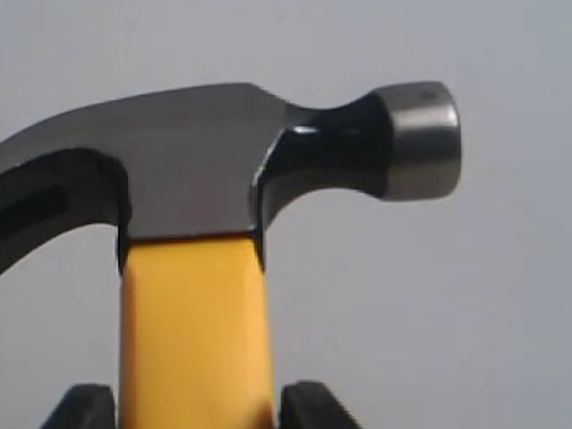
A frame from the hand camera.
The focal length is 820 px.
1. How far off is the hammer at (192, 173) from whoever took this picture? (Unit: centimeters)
13.0 centimeters
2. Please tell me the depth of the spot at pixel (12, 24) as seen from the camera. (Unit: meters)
0.462 meters
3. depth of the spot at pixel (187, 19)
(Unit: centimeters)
45.9 centimeters
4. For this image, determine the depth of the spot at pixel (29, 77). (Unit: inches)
18.5 inches
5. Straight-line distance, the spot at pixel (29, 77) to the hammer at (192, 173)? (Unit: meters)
0.373 meters
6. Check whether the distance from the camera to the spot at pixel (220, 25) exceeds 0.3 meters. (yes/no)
yes
